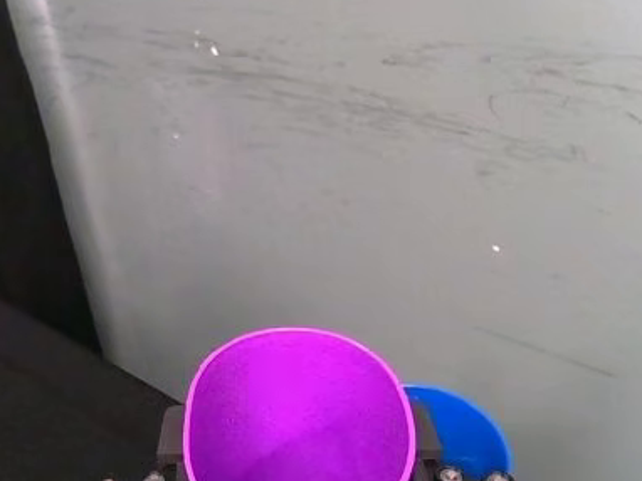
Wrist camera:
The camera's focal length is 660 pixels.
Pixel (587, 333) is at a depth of 577 mm.
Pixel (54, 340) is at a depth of 566 mm.
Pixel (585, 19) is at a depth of 468 mm.
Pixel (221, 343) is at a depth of 938 mm.
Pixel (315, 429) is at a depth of 173 mm.
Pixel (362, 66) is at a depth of 591 mm.
